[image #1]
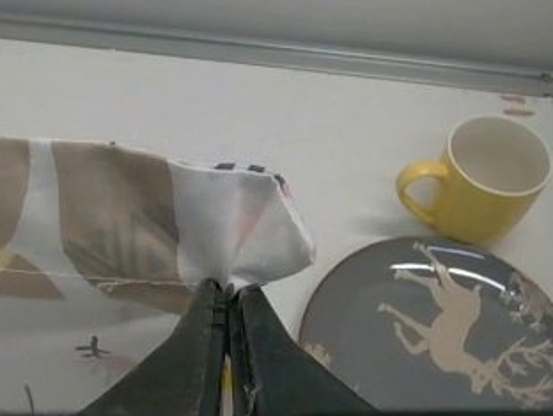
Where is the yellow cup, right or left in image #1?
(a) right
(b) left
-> (a) right
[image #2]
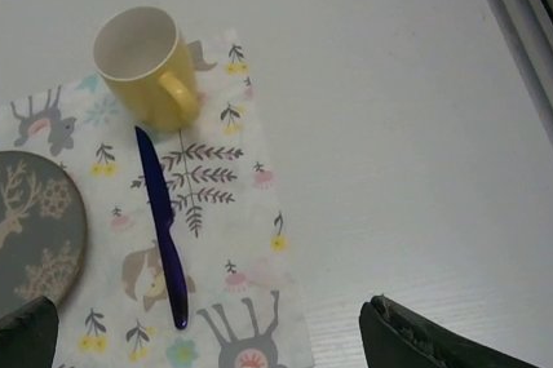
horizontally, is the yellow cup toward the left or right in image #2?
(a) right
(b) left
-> (b) left
